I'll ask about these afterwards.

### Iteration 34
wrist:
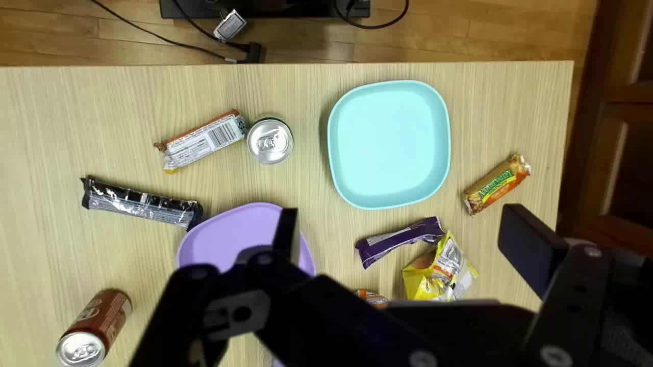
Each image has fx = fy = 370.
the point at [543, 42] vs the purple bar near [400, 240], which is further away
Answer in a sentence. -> That's the point at [543, 42].
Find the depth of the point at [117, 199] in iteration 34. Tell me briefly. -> 502 millimeters.

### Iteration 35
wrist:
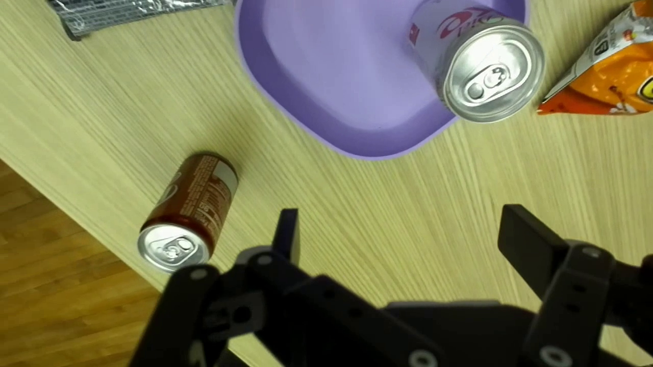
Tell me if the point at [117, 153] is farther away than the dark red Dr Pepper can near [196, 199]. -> Yes
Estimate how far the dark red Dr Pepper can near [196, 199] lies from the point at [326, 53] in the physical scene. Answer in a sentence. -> I'd say 157 millimeters.
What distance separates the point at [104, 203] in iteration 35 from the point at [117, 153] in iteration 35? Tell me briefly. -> About 68 millimeters.
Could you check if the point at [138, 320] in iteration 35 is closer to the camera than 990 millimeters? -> No
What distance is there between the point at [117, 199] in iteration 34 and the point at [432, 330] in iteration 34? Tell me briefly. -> Best guess: 520 millimeters.
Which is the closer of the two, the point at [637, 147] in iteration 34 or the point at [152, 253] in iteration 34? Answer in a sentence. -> The point at [152, 253] in iteration 34 is closer.
